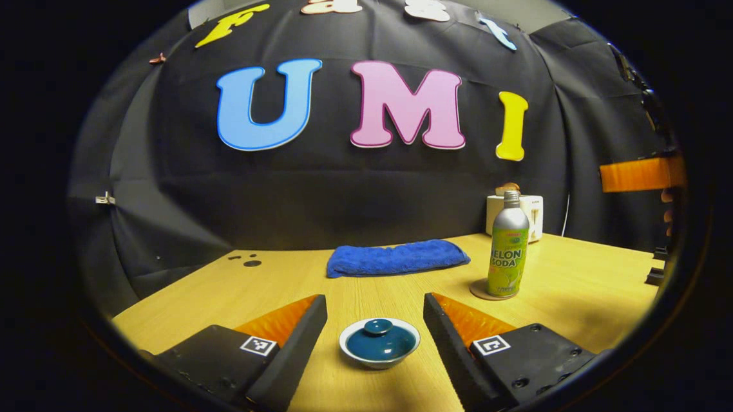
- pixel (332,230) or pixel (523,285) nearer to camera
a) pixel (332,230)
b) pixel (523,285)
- b
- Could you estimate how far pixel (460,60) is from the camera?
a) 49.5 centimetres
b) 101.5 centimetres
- a
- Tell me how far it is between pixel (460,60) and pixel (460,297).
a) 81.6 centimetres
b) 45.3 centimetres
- a
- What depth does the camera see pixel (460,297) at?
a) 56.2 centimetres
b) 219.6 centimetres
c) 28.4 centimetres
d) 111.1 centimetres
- c
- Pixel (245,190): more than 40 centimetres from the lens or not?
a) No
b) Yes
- b
